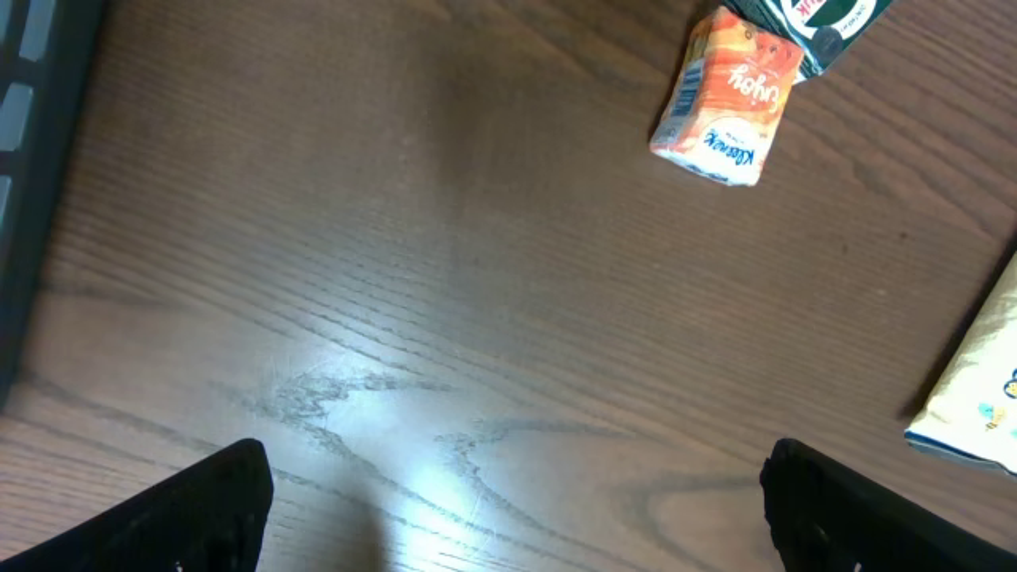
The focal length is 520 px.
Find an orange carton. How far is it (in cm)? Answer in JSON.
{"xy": [715, 134], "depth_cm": 25.1}
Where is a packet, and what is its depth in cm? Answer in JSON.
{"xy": [962, 429], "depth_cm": 32.7}
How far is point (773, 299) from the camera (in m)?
0.305
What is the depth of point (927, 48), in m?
0.299
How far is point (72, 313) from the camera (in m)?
0.248
